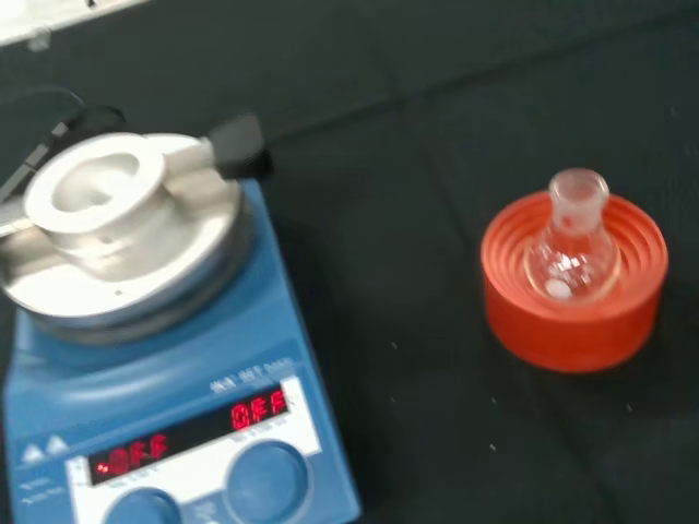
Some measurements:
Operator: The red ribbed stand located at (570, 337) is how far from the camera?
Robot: 34.5 centimetres.
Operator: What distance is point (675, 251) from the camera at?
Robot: 41.0 centimetres.
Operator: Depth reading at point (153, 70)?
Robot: 67.0 centimetres.
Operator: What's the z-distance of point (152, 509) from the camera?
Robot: 31.4 centimetres.
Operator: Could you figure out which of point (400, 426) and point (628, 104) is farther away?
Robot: Point (628, 104).
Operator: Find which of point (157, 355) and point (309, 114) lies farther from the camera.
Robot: Point (309, 114).
